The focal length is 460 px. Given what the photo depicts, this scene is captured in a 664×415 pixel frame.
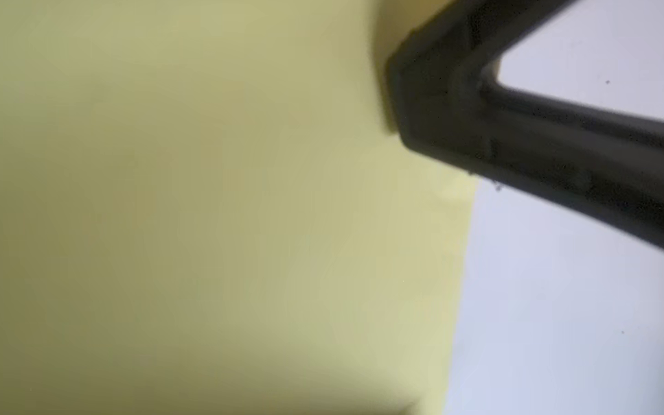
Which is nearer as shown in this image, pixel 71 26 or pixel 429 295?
pixel 71 26

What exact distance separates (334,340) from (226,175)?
34mm

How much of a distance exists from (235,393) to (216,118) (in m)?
0.040

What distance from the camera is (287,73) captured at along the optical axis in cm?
6.8

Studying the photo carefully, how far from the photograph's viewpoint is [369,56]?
0.075 metres

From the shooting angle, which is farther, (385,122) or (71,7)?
(385,122)

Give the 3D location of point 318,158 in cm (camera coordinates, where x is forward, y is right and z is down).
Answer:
(7.4, -0.1, -0.7)

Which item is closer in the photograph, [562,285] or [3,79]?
[3,79]

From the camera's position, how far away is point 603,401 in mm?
155

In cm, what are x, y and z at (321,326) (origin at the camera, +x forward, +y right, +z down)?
(8.1, -0.1, 1.9)

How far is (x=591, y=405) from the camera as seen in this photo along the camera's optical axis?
149 mm

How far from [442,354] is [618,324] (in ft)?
0.312

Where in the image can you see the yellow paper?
(119,223)

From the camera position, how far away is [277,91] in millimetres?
68

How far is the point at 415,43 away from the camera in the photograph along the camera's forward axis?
7.1cm

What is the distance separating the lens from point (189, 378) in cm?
7.1

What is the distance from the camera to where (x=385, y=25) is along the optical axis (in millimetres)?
76
